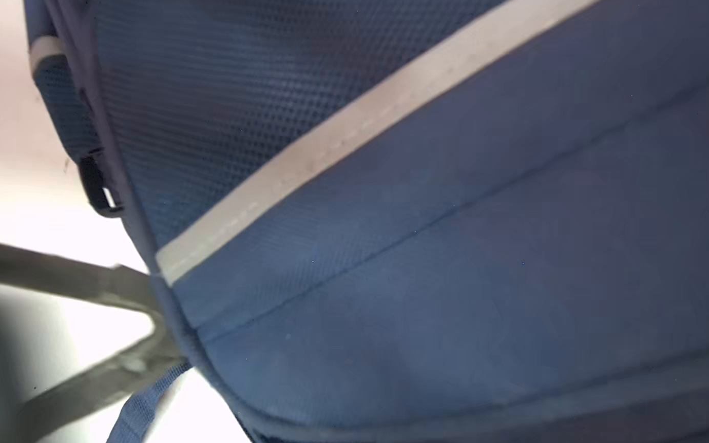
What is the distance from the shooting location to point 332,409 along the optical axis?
0.078m

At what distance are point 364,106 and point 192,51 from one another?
4.4cm

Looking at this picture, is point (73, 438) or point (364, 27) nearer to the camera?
point (364, 27)

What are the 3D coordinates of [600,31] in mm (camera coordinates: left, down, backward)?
(-35, -25, -51)

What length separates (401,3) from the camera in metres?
0.061

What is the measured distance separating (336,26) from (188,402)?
22.8cm

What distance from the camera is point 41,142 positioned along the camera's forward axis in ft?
0.867

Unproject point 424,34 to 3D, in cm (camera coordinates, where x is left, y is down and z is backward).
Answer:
(-1.2, -2.9, -5.9)

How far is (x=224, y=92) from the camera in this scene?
73mm

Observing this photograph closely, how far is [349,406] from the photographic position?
0.252 feet

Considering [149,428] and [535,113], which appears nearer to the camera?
[535,113]

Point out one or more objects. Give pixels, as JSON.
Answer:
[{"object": "backpack", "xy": [454, 190]}]

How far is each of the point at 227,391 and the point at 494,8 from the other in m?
0.095

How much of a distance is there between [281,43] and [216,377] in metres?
0.075

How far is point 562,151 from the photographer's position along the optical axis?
55 millimetres

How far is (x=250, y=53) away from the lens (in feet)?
0.233

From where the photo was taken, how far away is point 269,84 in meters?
0.069
